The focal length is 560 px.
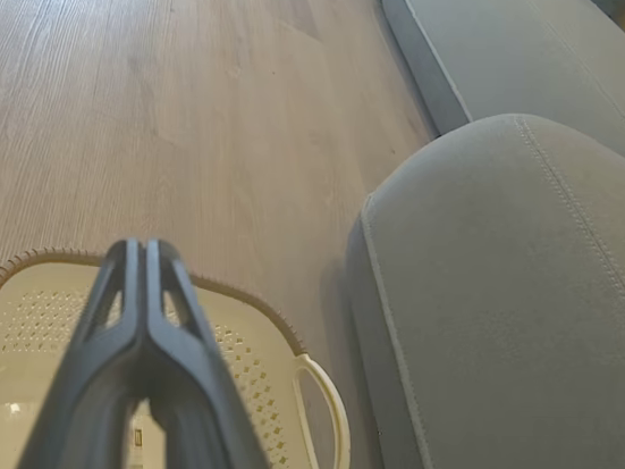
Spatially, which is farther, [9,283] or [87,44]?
[87,44]

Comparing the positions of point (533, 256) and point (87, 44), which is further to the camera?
point (87, 44)

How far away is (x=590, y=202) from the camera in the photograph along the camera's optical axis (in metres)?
0.618

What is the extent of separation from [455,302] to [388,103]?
33.81 inches

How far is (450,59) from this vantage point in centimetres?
142.7

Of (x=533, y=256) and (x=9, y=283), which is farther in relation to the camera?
(x=533, y=256)

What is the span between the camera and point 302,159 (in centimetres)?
103.6

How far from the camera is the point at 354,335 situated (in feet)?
2.749

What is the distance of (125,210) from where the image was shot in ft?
2.260

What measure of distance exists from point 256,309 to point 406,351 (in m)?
0.214

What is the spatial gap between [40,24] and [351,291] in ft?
2.045

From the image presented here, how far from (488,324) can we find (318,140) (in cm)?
58.8

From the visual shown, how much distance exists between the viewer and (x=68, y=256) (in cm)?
40.7

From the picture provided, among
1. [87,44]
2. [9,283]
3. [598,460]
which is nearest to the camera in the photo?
[9,283]

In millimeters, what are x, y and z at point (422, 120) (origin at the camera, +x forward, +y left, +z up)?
(1477, -261, 282)

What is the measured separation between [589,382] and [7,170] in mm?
610

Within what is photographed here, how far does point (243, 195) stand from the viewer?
0.863m

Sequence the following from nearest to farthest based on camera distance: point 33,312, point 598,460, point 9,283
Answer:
point 9,283 < point 33,312 < point 598,460

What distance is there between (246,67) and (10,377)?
0.810 m

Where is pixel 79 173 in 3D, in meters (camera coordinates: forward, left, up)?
(0.675, 0.296, 0.077)

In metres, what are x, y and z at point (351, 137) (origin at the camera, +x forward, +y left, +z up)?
(1.196, -0.075, 0.198)

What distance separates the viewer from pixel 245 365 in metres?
0.555

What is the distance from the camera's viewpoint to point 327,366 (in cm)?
77.1
